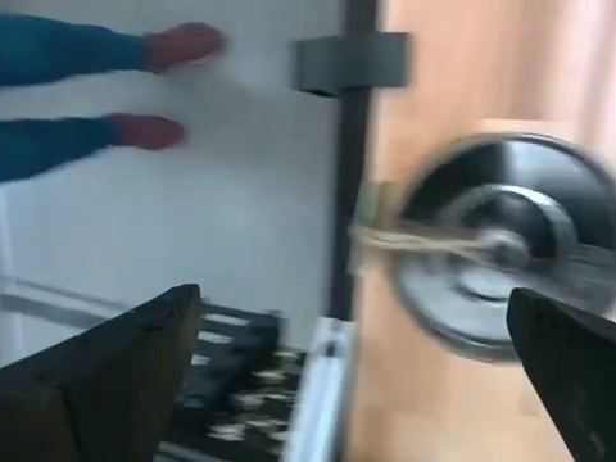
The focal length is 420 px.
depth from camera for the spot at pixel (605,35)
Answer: approx. 7.0 in
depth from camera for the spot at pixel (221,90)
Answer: approx. 40.2 in
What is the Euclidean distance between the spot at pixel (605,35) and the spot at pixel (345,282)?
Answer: approx. 6.8 in
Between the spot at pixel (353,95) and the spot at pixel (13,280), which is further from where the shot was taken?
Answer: the spot at pixel (13,280)
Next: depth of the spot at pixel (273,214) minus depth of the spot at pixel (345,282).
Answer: approx. 31.6 in
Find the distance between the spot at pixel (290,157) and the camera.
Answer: approx. 39.3 in
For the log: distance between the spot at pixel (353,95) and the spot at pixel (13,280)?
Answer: approx. 63.5 in
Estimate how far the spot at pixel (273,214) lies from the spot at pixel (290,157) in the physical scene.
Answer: approx. 6.0 in
